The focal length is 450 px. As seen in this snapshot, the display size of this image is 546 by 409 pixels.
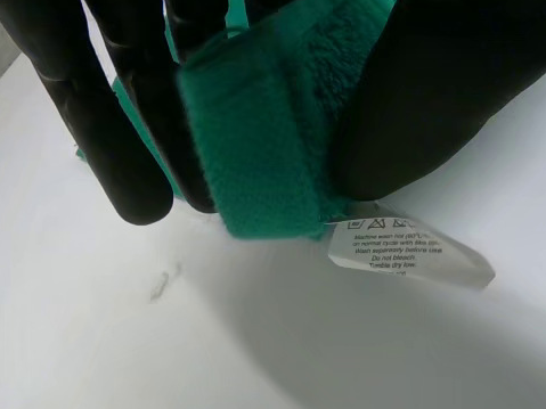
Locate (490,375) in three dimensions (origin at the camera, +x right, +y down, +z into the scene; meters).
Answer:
(0.071, 0.056, 0.145)

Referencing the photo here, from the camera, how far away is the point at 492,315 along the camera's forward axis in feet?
0.504

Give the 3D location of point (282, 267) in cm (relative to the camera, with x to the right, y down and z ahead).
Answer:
(0.4, 2.9, 20.8)

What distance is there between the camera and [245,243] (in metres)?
0.227

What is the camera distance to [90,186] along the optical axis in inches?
13.42

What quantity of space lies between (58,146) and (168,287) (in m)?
0.243

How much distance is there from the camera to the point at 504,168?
0.180m

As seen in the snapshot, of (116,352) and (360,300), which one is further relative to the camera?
(116,352)

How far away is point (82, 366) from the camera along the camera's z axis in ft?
0.805

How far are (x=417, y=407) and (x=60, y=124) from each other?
0.410 m

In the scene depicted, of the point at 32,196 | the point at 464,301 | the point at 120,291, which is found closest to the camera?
the point at 464,301

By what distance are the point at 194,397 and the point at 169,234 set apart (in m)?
0.099

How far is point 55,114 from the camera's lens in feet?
1.499

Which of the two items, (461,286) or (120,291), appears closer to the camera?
(461,286)

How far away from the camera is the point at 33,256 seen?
335mm

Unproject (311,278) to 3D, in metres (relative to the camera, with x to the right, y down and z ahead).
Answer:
(0.017, 0.033, 0.197)

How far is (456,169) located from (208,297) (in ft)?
0.426

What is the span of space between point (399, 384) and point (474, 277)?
4.7cm

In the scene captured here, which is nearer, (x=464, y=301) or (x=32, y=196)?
(x=464, y=301)

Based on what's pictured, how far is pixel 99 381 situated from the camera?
233 millimetres

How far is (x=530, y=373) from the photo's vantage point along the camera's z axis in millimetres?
140

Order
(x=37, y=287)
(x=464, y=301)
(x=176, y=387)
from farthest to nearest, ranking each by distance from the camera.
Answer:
(x=37, y=287) > (x=176, y=387) > (x=464, y=301)

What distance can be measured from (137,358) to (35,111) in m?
0.375
